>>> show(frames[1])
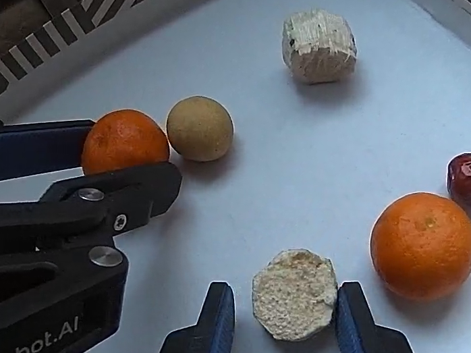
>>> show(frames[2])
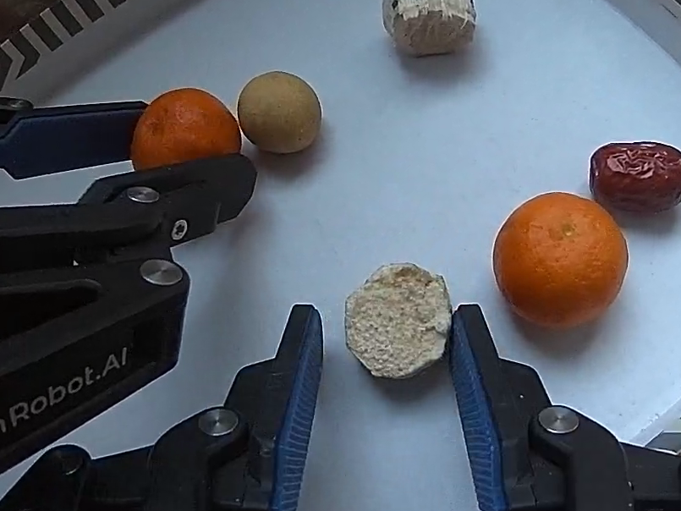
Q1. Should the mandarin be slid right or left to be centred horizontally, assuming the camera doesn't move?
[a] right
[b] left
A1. b

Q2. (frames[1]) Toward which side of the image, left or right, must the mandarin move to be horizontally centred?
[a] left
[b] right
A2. a

